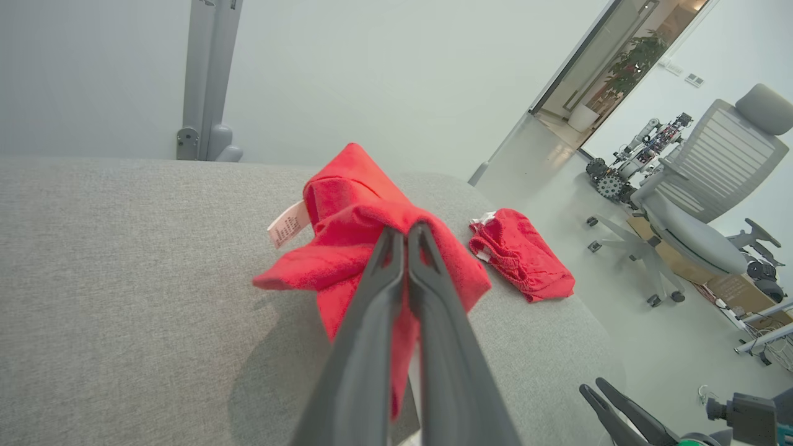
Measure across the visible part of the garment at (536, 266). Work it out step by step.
Physical size ≈ 19.0 cm
Edges: (480, 218), (569, 295)
Size in the image = sqrt((569 - 480)^2 + (295 - 218)^2) = 118 px
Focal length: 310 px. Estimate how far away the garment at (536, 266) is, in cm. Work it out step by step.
Depth = focal length * physical size / size in the image = 310 * 19.0 / 118 = 49.9 cm
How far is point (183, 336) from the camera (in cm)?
19.5
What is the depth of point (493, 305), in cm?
39.1
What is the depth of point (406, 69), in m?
0.718
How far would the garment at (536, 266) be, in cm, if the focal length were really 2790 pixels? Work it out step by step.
Depth = focal length * physical size / size in the image = 2790 * 19.0 / 118 = 449.2 cm
